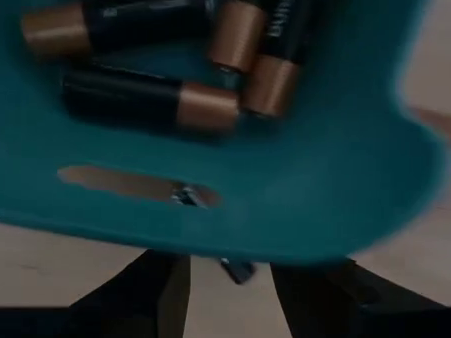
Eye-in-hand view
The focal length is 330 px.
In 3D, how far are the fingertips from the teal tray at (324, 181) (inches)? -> around 1.7 inches
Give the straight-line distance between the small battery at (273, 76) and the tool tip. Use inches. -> around 2.1 inches
